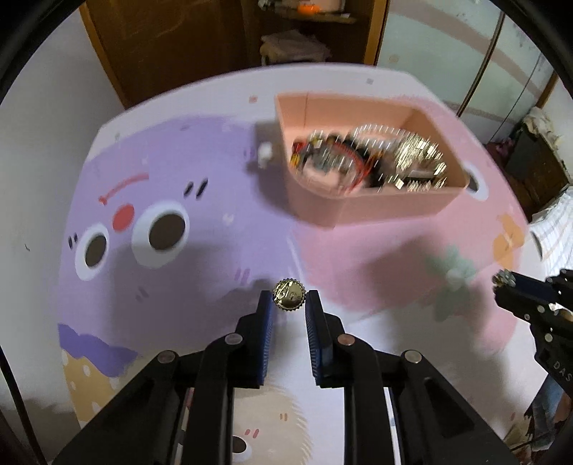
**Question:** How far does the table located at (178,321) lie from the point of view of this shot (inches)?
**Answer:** ~6.1 inches

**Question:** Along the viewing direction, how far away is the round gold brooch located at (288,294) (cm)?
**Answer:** ~12.6 centimetres

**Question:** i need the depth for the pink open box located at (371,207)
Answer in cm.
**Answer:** ~15.8 centimetres

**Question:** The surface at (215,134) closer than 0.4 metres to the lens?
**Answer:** Yes

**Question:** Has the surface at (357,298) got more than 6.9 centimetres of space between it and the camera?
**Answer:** Yes

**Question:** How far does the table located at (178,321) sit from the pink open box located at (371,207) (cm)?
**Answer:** ~17.6 centimetres

